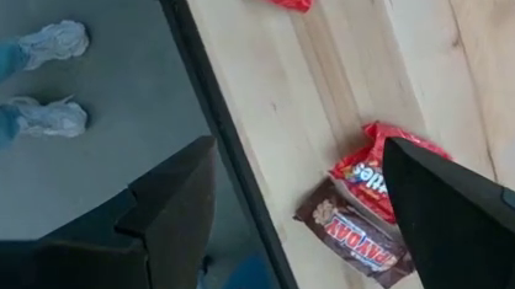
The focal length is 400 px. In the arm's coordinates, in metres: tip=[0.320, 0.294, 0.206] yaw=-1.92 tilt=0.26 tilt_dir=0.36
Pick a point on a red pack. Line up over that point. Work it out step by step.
Red pack: pixel (367, 174)
Spot straight below the gripper: (333, 73)
Error right in the image: about 0.027 m
Error up in the image: about -0.072 m
Image right, in the arm's axes = (cos(yaw), sin(yaw)) = (cos(-1.92), sin(-1.92)) = (-0.342, -0.940)
Image up, in the arm's axes = (-sin(yaw), cos(yaw)) = (0.940, -0.342)
Move = error right * image right + error up * image up = 0.027 * (-0.342, -0.940) + (-0.072) * (0.940, -0.342) = (-0.077, -0.001) m
New position = tip + move = (0.320, 0.294) + (-0.077, -0.001) = (0.243, 0.293) m
Distance to move = sqrt((-0.077)^2 + (-0.001)^2) = 0.077 m
Lined up before moving (within 0.02 m)? 0.077 >= 0.02, so no
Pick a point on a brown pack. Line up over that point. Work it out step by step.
Brown pack: pixel (356, 234)
Spot straight below the gripper: (333, 73)
Error right in the image: about 0.021 m
Error up in the image: about -0.120 m
Image right, in the arm's axes = (cos(yaw), sin(yaw)) = (cos(-1.92), sin(-1.92)) = (-0.342, -0.940)
Image up, in the arm's axes = (-sin(yaw), cos(yaw)) = (0.940, -0.342)
Move = error right * image right + error up * image up = 0.021 * (-0.342, -0.940) + (-0.120) * (0.940, -0.342) = (-0.120, 0.021) m
New position = tip + move = (0.320, 0.294) + (-0.120, 0.021) = (0.200, 0.315) m
Distance to move = sqrt((-0.120)^2 + 0.021^2) = 0.122 m
Lined up before moving (within 0.02 m)? 0.122 >= 0.02, so no
